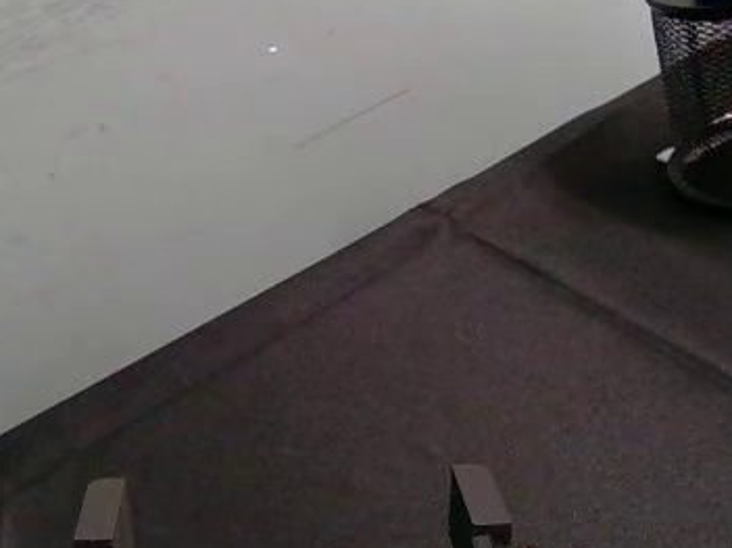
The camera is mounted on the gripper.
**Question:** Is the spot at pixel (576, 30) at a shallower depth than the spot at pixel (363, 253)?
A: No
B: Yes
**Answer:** A

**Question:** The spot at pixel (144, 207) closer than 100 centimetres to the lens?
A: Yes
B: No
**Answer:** A

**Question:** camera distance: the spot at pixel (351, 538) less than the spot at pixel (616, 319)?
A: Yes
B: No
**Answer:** A

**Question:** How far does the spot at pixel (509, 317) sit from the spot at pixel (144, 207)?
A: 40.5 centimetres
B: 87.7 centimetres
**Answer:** A

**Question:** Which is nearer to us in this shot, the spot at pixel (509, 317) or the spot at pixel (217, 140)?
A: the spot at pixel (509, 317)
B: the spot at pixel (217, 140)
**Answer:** A

